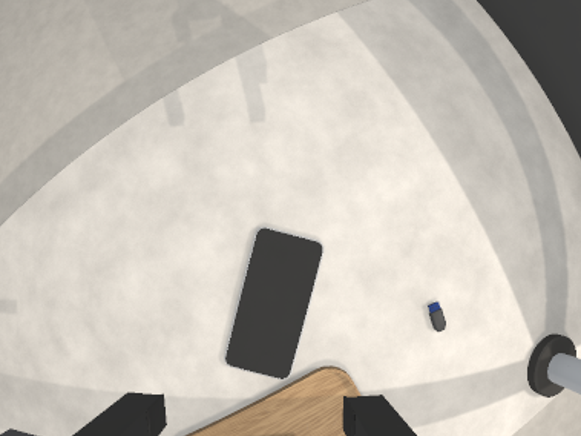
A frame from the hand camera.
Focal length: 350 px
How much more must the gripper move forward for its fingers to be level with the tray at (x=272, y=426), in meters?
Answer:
0.272 meters
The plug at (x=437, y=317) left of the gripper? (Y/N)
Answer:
N
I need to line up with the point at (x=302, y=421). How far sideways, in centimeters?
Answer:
right: 3.6 centimeters
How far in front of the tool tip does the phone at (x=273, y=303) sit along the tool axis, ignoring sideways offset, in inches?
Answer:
10.3 inches
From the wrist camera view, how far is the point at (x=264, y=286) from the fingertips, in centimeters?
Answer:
26.4 centimeters
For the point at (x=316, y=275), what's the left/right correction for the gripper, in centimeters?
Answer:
right: 5.0 centimeters
